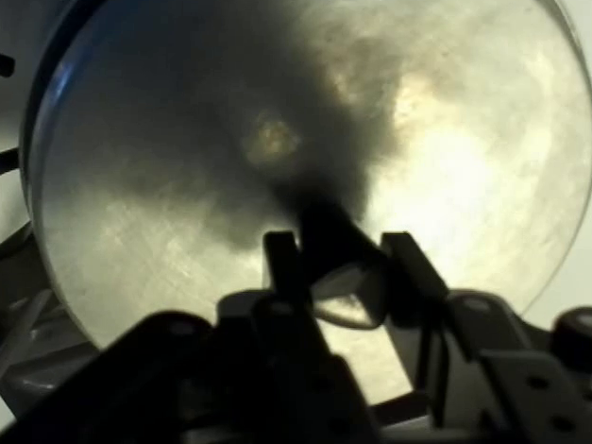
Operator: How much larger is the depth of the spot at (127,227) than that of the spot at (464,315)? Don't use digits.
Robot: two inches
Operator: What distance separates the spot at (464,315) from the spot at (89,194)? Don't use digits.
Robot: four inches
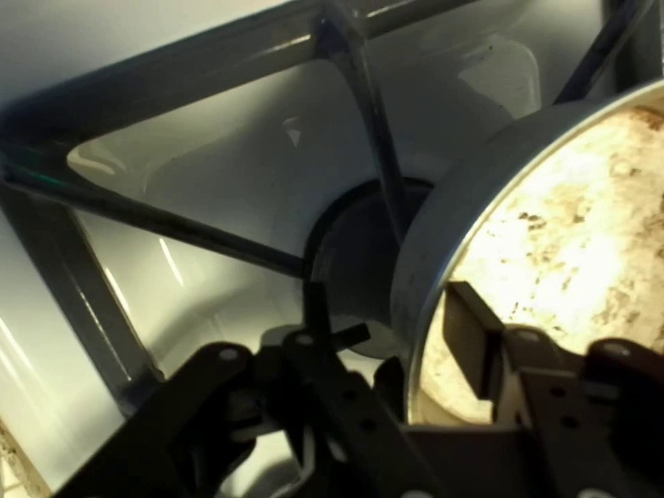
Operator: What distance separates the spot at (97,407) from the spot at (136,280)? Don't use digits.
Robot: two inches
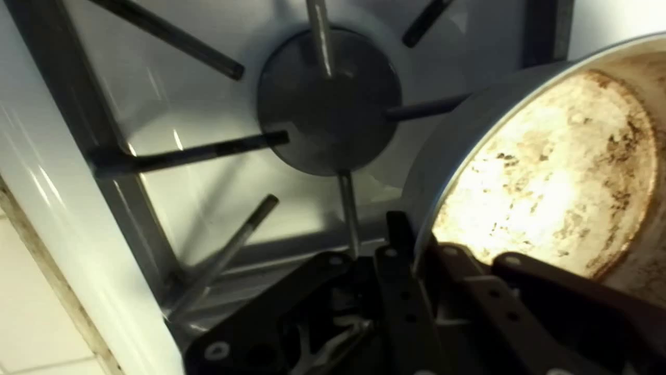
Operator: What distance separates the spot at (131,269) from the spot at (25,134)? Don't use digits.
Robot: four inches
